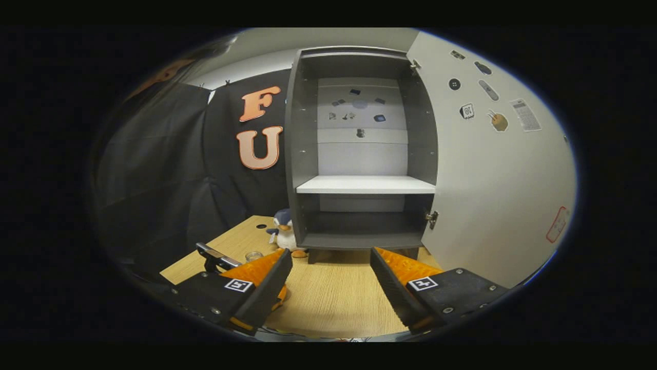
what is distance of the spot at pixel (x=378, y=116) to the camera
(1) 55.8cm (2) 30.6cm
1
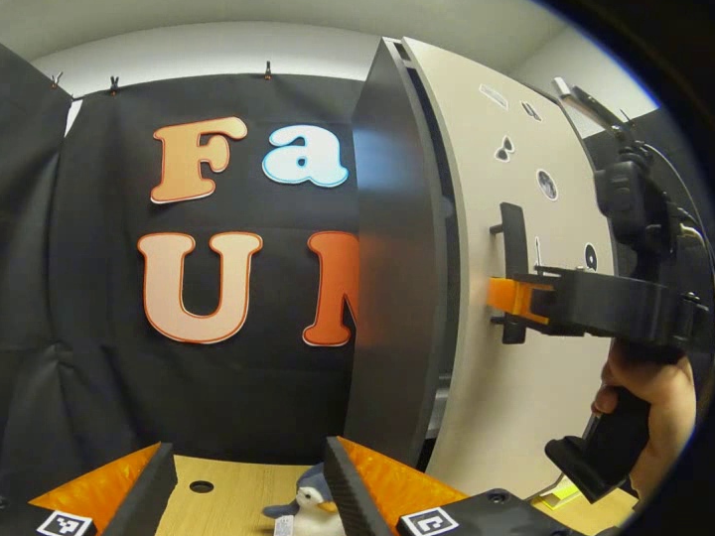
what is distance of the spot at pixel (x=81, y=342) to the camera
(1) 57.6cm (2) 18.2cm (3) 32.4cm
1
